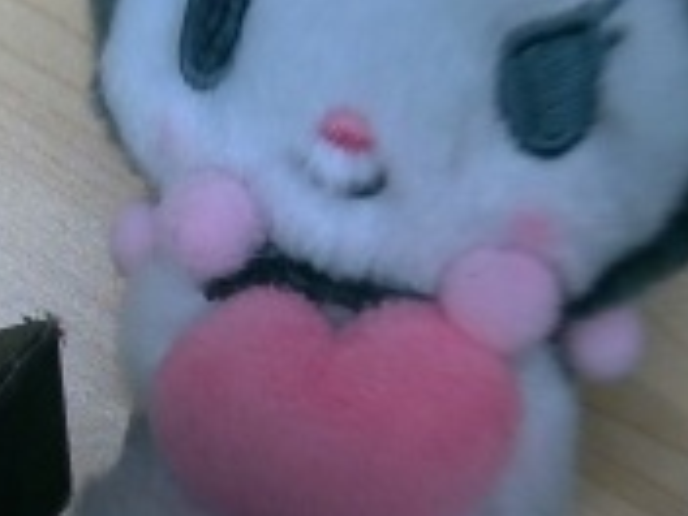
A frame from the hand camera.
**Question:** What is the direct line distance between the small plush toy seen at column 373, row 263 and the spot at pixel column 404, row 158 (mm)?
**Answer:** Approx. 11 millimeters.

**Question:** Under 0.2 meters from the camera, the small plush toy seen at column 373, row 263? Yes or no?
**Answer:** Yes.

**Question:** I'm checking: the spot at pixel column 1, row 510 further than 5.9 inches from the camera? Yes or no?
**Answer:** No.

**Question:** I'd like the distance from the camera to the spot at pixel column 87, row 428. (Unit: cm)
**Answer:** Approx. 12.1 centimeters.

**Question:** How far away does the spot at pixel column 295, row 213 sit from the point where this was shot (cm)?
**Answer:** Approx. 7.5 centimeters.

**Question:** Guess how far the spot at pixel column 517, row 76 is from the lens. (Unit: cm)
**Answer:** Approx. 8.0 centimeters.

